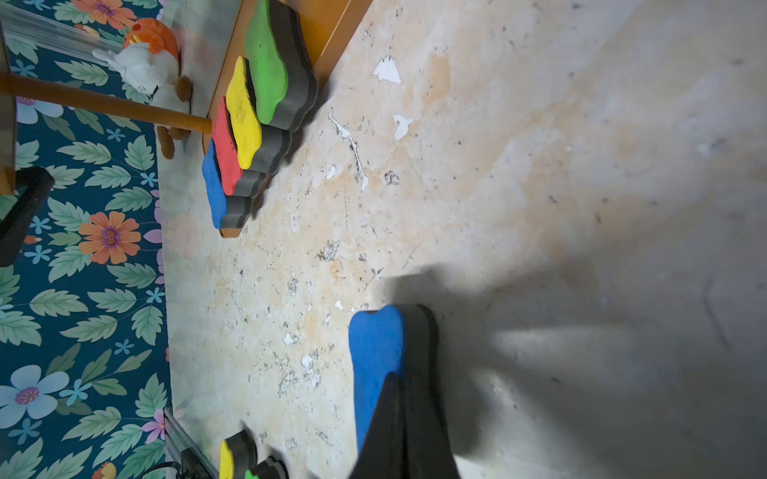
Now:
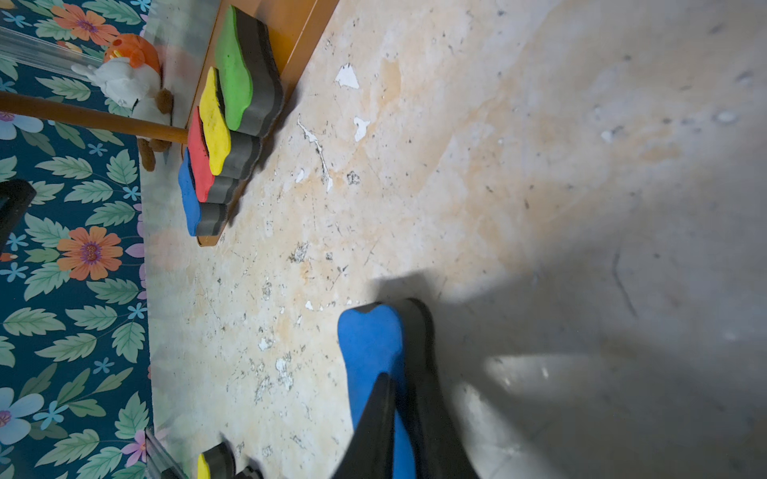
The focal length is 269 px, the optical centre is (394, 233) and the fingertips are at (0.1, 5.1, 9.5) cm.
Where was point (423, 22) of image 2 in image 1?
[479, 14]
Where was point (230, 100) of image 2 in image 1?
[262, 92]
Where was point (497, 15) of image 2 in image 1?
[572, 8]
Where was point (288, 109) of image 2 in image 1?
[320, 103]
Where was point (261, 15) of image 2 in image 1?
[293, 2]
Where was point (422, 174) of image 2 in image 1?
[472, 179]
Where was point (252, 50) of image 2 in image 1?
[286, 41]
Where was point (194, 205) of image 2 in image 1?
[220, 198]
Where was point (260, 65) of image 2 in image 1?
[293, 56]
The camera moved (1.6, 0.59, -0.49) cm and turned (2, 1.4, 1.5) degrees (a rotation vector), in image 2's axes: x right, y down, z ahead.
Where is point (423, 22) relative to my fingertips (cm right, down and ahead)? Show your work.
In image 1: (479, 14)
Lens distortion: small
With the camera's turn undone = (479, 14) rotated by (-2, -1.4, -1.5) degrees = (464, 29)
Disparity in x = 464 - 423 = 41 px
Pixels from centre = 464 - 394 = 70 px
Depth = (focal length * move right - pixels from centre * move ahead) / disparity = (269 * 1.6 - 70 * (-0.49)) / 41 = (430.4 - (-34.3)) / 41 = 464.7 / 41 = 11.3 cm
Right of the camera ~ 1.2 cm
Down from the camera ~ -8.3 cm
Offset = (right, down, depth) - fingertips = (1.2, -8.3, 11.3) - (0.1, 5.1, 9.5) = (1.1, -13.4, 1.8) cm
If I closed now, would that point be between the fingertips? no
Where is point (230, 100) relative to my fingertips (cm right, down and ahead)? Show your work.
In image 1: (262, 92)
Lens distortion: small
With the camera's turn undone = (262, 92) rotated by (-2, -1.4, -1.5) degrees = (253, 106)
Disparity in x = 253 - 230 = 23 px
Pixels from centre = 253 - 394 = -141 px
Depth = (focal length * move right - pixels from centre * move ahead) / disparity = (269 * 1.6 - (-141) * (-0.49)) / 23 = (430.4 - 69.09) / 23 = 361.31 / 23 = 15.7 cm
Right of the camera ~ -9.7 cm
Down from the camera ~ -7.3 cm
Offset = (right, down, depth) - fingertips = (-9.7, -7.3, 15.7) - (0.1, 5.1, 9.5) = (-9.8, -12.4, 6.2) cm
If I closed now, would that point be between the fingertips? no
